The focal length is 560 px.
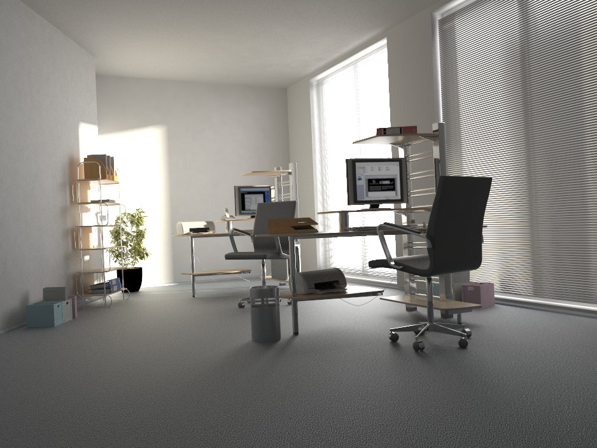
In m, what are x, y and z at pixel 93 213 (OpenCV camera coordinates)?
(-2.47, -0.13, 6.82)

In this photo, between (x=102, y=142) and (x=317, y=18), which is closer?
(x=317, y=18)

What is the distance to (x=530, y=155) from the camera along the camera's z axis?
483 cm

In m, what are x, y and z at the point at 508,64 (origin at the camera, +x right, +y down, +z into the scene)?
(1.86, -1.42, 5.01)

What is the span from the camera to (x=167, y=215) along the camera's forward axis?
821 centimetres

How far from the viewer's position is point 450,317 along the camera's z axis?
451 centimetres

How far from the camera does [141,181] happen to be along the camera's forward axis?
8.06m

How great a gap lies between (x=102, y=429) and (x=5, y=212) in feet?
10.6

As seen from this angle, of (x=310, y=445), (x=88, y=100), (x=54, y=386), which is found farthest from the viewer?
(x=88, y=100)

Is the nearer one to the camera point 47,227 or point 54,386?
point 54,386

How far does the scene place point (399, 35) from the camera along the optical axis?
20.7 ft

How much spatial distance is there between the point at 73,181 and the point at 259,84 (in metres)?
3.54

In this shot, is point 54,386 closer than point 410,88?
Yes

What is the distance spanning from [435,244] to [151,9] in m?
3.92

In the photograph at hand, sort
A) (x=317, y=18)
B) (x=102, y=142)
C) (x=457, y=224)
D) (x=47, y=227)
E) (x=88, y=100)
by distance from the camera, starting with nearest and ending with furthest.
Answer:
(x=457, y=224) → (x=47, y=227) → (x=317, y=18) → (x=88, y=100) → (x=102, y=142)

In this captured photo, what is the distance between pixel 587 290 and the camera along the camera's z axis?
4379mm

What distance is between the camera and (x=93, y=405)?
2624 millimetres

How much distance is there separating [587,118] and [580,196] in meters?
0.61

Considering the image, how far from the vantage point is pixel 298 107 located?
28.6 feet

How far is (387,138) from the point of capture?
453 centimetres

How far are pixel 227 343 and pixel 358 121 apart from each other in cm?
428

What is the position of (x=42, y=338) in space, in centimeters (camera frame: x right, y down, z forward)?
(-198, 89, 436)

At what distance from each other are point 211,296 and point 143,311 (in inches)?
42.9
